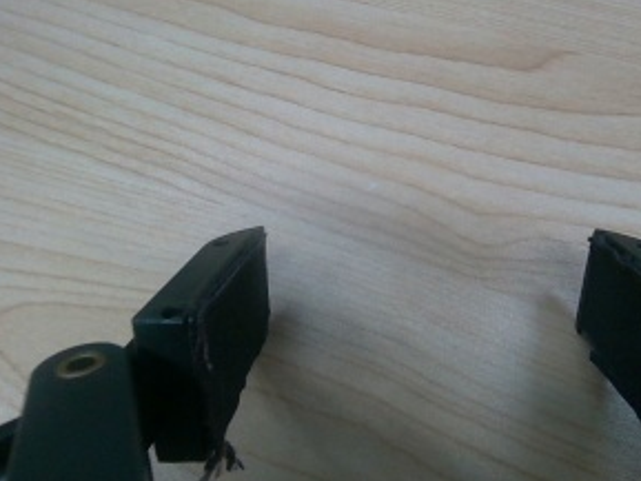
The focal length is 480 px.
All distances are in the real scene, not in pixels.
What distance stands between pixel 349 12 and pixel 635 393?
13.7 centimetres

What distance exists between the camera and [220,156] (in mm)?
133

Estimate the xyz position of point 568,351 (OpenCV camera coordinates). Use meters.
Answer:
(0.053, 0.024, 0.097)

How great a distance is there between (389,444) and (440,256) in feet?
0.142

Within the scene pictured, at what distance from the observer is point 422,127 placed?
131 millimetres

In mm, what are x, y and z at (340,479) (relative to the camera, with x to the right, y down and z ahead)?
(4, 45, 91)

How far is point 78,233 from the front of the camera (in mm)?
125

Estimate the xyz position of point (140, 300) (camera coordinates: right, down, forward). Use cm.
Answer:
(-4.0, 1.4, 11.4)

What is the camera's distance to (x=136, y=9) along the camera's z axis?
0.167 m

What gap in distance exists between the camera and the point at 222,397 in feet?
0.242

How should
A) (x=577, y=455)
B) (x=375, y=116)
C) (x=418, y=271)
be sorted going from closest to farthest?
(x=577, y=455)
(x=418, y=271)
(x=375, y=116)

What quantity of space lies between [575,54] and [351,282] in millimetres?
101

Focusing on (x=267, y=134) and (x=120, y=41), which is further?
(x=120, y=41)

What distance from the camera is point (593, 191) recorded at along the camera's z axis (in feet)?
0.378

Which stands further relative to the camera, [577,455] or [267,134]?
[267,134]

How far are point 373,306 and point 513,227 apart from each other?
4.0cm

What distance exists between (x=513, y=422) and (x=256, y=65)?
12.0 centimetres

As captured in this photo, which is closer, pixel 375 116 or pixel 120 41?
pixel 375 116

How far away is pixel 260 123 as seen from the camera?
0.137 m

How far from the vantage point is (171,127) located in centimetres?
13.9

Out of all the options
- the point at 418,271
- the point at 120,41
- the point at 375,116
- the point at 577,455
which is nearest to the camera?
the point at 577,455

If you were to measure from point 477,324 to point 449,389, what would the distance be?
0.016 metres

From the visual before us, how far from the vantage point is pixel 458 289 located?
4.21 inches
